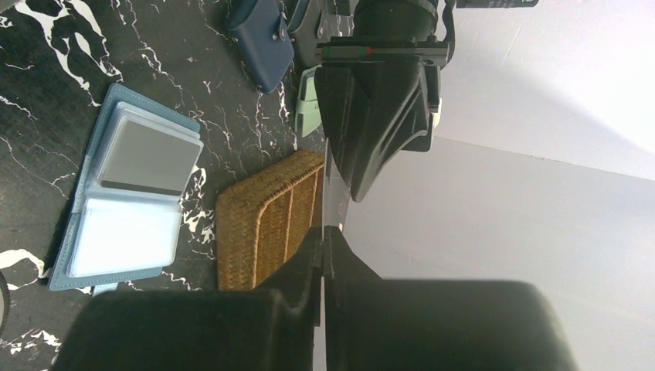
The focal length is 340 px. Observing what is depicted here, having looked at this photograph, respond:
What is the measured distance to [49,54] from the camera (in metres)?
0.21

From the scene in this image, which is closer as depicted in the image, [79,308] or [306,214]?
[79,308]

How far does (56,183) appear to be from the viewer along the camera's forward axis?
231 mm

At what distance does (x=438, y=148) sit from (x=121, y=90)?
901mm

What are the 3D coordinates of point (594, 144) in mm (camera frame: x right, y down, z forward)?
(676, -114, 841)

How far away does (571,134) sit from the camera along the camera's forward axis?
0.85m

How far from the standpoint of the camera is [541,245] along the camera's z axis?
801 millimetres

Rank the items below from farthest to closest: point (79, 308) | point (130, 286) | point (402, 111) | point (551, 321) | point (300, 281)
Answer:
point (130, 286) → point (79, 308) → point (402, 111) → point (300, 281) → point (551, 321)

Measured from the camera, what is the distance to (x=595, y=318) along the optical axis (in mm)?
698

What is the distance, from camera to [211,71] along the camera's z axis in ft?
1.13

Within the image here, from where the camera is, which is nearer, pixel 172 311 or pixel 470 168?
pixel 172 311

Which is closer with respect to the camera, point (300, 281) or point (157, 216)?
point (300, 281)

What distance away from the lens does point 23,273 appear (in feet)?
0.74

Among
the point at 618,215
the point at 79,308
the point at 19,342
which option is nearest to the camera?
the point at 19,342

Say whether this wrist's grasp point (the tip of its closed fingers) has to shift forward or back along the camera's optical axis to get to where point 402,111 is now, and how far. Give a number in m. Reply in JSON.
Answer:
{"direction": "forward", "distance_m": 0.041}

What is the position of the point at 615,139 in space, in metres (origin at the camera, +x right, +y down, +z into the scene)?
(0.703, -0.121, 0.808)

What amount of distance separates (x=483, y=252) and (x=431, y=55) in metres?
0.74

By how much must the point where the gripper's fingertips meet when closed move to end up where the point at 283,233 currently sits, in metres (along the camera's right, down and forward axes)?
(-0.059, 0.049, 0.352)

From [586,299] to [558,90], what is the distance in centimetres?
47.4

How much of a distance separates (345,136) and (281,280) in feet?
0.40

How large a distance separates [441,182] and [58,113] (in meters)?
0.88

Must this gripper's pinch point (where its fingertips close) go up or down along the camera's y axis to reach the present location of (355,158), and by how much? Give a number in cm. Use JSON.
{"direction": "up", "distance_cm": 3.5}

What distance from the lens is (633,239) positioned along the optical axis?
77.9cm

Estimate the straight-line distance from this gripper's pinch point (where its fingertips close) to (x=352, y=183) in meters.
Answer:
0.05

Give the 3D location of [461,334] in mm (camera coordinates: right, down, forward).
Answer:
(12, 13, 30)

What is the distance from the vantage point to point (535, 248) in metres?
0.80

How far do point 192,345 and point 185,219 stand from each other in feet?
1.20
